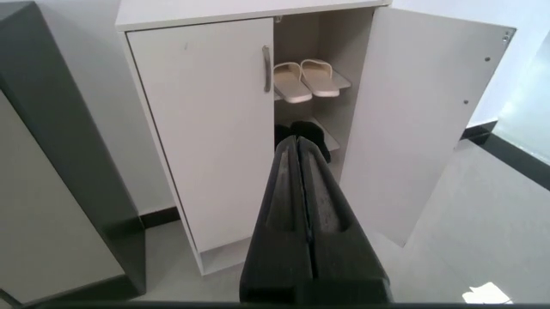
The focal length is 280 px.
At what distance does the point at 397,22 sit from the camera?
1.580 feet

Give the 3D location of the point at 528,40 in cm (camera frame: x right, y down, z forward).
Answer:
(94.0, -43.3, 104.2)

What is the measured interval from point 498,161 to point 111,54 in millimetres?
1409

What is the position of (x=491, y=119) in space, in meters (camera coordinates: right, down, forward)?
(1.040, -0.180, 1.349)

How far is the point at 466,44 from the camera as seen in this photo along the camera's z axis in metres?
0.422

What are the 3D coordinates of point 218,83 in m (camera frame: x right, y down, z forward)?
(-0.095, -0.121, 0.460)

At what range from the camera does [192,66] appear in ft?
1.408

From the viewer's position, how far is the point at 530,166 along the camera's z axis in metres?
1.140

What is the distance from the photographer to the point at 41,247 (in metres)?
0.527

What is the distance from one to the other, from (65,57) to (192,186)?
0.369 m

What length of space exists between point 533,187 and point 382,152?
33.88 inches

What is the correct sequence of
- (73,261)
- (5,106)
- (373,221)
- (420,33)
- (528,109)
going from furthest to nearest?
(528,109)
(373,221)
(73,261)
(420,33)
(5,106)

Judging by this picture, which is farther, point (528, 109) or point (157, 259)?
point (528, 109)

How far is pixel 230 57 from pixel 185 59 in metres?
0.070

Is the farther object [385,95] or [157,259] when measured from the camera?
[157,259]

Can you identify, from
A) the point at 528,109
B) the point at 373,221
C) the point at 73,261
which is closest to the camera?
the point at 73,261

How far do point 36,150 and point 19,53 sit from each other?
144 mm

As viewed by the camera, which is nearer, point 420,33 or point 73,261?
point 420,33

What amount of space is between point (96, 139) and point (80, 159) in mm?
131

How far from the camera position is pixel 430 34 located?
451mm

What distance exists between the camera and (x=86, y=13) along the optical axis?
0.533 m

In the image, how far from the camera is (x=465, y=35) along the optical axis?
41.9cm

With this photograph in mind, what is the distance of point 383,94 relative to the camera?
556mm
